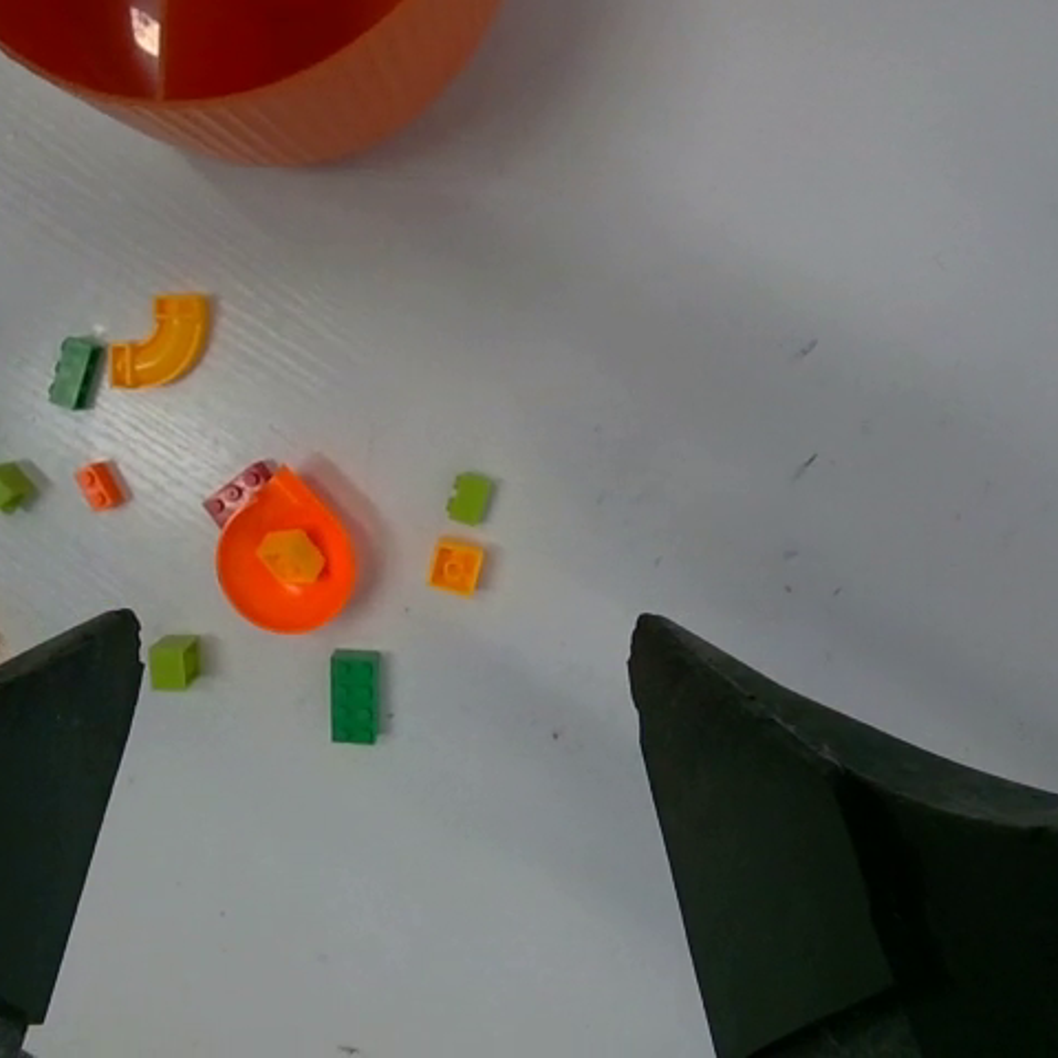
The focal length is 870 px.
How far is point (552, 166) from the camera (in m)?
0.271
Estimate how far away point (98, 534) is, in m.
0.315
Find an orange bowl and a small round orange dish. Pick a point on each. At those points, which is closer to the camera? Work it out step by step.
Orange bowl: at (166, 56), depth: about 19.1 cm
Small round orange dish: at (289, 607), depth: about 29.2 cm
Comparison: 19.1 < 29.2
Closer: orange bowl
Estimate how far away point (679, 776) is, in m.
0.119
